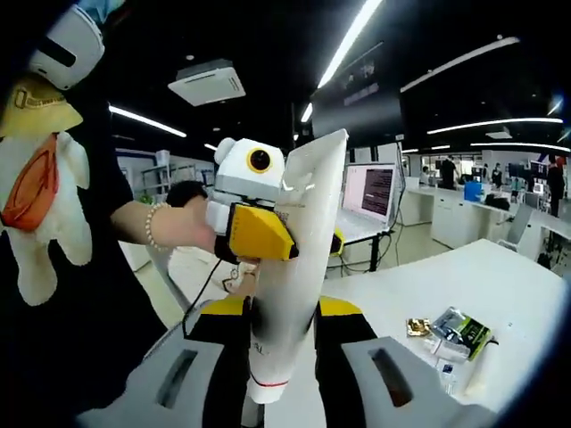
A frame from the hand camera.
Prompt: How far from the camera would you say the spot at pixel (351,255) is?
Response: 7 feet.

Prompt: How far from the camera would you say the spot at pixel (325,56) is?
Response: 6 feet.

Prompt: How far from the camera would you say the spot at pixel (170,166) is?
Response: 16 feet.

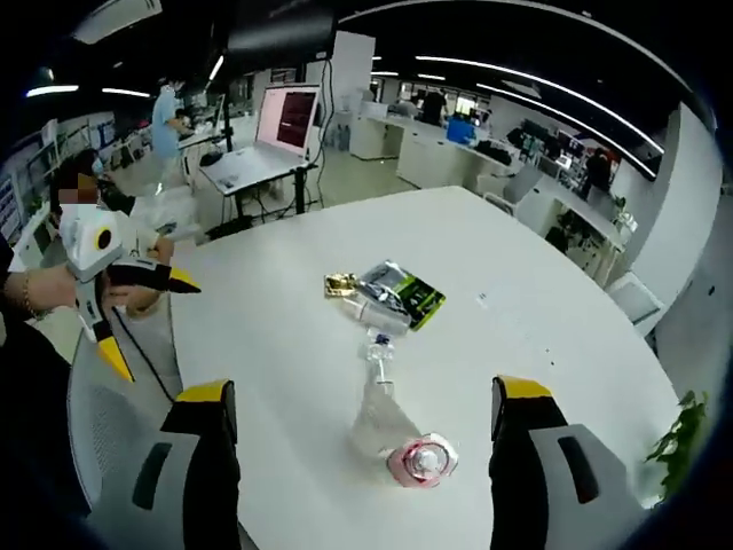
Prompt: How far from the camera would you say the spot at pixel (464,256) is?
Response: 2 feet.

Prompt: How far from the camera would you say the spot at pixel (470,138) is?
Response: 7 feet.

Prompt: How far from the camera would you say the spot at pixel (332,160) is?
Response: 11 feet.

